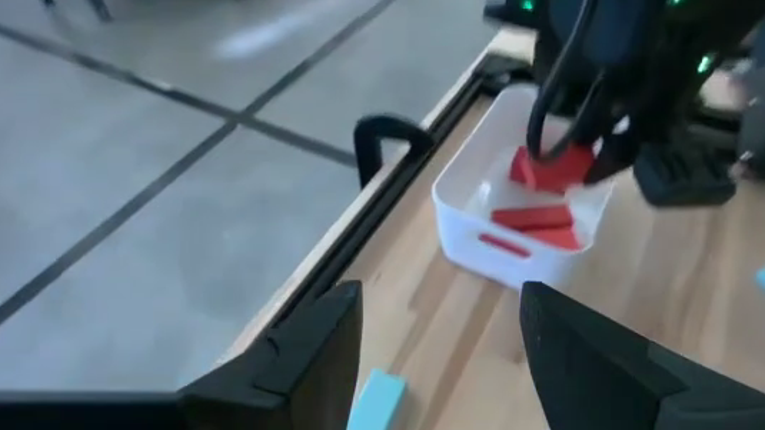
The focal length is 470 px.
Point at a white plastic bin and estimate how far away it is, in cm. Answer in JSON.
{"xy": [485, 247], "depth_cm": 40.1}
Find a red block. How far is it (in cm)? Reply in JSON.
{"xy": [549, 217], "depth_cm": 45.3}
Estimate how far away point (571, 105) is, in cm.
28.5
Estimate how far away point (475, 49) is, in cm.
240.4
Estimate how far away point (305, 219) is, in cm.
167.2
